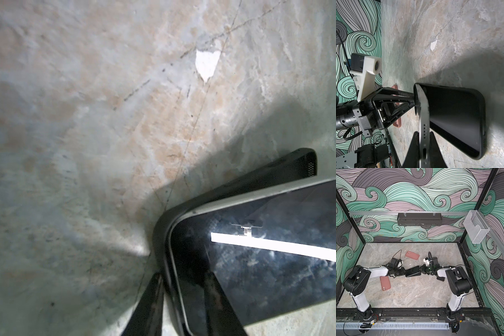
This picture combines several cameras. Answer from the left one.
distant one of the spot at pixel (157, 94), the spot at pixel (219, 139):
The spot at pixel (219, 139).
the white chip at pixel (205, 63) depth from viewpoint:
106 millimetres.
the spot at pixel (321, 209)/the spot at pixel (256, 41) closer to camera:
The spot at pixel (321, 209).
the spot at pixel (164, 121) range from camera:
96 millimetres.
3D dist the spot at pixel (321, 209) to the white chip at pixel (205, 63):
98 millimetres.
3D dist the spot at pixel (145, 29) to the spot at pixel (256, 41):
82 millimetres.
